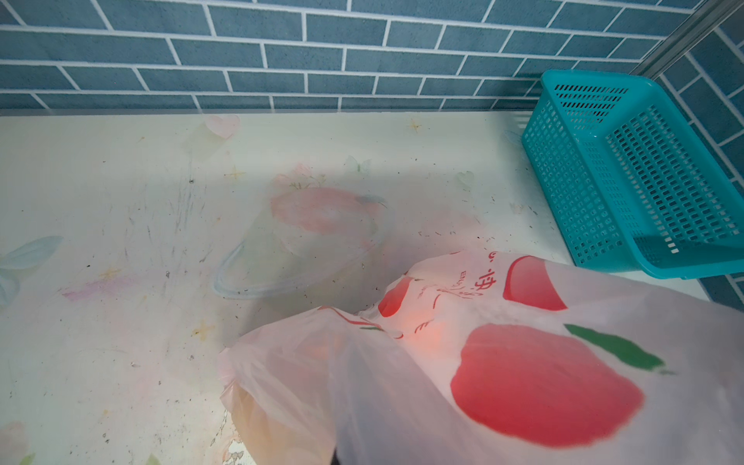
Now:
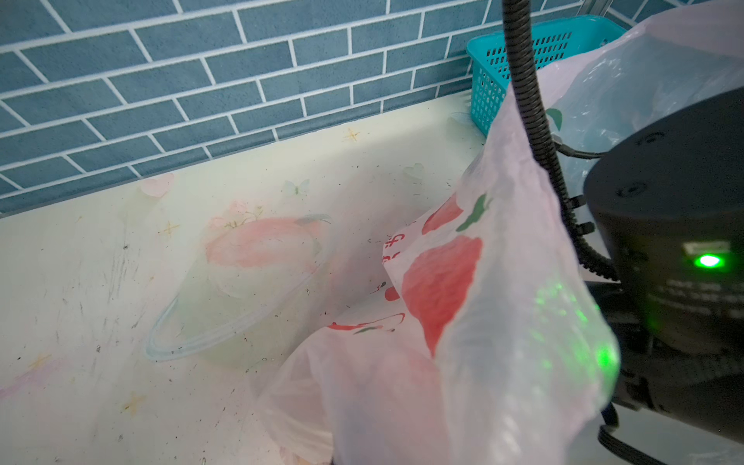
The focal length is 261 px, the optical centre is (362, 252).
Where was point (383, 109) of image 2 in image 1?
[442, 107]
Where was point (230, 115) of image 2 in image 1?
[307, 74]
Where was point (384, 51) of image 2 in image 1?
[465, 55]
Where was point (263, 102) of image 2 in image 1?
[341, 71]
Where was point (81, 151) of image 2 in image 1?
[153, 69]
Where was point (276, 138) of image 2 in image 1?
[338, 107]
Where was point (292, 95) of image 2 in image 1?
[369, 71]
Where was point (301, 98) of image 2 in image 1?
[377, 76]
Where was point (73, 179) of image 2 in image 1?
[133, 94]
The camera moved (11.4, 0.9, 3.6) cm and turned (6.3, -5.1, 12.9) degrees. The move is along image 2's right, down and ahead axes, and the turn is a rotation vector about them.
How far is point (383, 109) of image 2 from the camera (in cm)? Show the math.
Same point in image 1: (442, 107)
Lens distortion: small, but non-square pixels can throw off triangulation
Depth by eye ≈ 52.9 cm
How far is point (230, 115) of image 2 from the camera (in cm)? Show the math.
Same point in image 1: (307, 74)
Lens distortion: small, but non-square pixels can throw off triangulation
Depth by eye ≈ 43.8 cm
